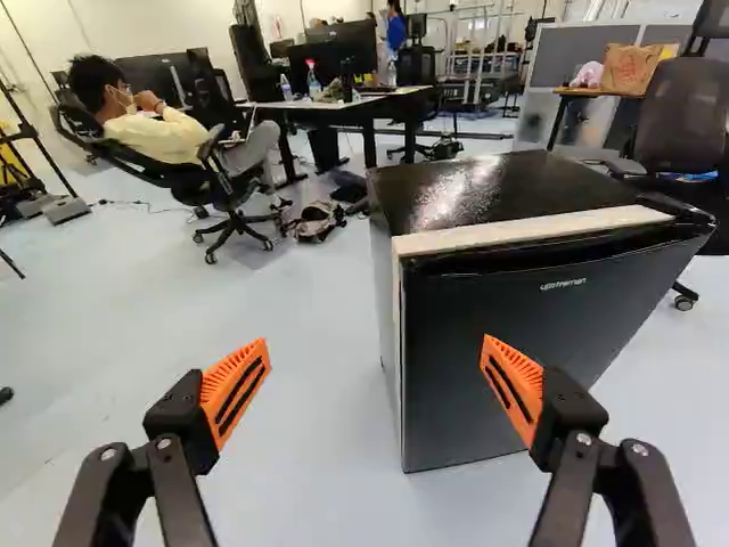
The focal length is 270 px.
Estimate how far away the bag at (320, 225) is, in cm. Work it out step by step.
Actual size ≈ 30.7 cm
Edge pixels: (320, 201), (320, 242)
Size in pixels = 242 − 201 = 41 px
Distance = focal length × actual size / size in pixels = 270 × 30.7 / 41 = 202.2 cm
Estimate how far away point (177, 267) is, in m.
1.841
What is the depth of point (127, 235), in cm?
231.3
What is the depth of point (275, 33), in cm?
499.6
